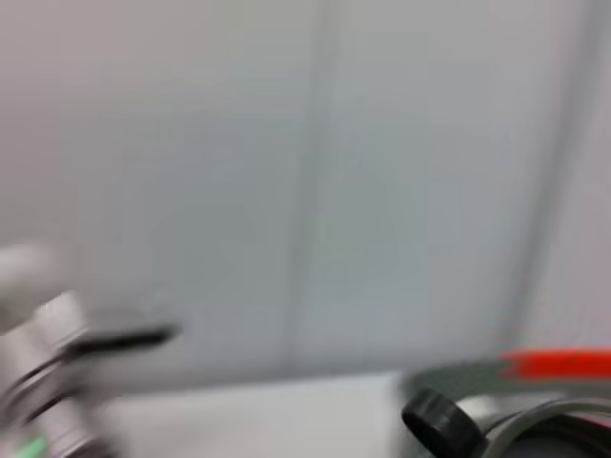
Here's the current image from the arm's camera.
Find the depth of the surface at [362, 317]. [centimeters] About 82.8 cm
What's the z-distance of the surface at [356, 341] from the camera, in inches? About 33.1 in
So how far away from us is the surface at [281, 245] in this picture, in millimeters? About 764 mm
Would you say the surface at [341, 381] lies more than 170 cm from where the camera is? No
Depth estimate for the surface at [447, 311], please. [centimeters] About 84.9 cm
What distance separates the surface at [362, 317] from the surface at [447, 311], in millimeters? About 128 mm
